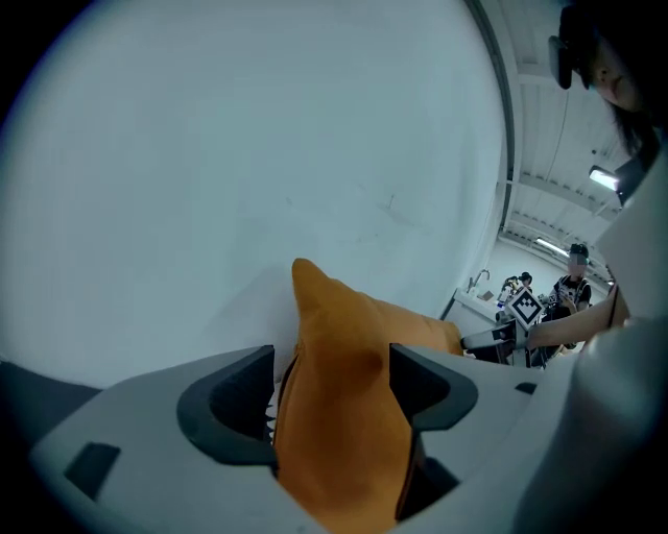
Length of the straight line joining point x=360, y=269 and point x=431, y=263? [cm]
28.8 cm
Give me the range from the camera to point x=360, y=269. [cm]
22.2 cm
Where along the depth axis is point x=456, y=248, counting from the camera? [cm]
52.3 cm
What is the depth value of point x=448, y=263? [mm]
511 mm
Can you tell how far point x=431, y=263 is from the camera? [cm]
39.5 cm
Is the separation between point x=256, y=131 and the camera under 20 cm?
Yes
